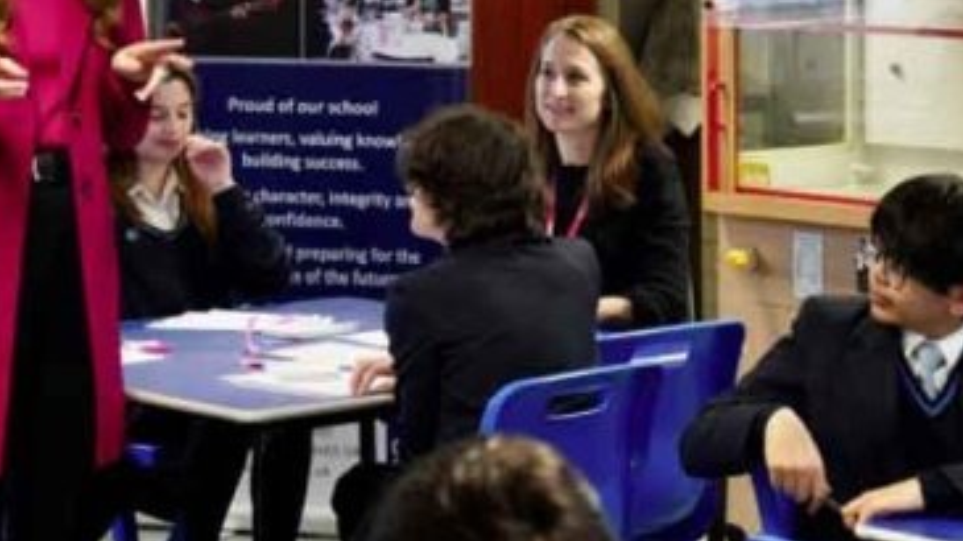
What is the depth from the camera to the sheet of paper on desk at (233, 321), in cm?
608.6
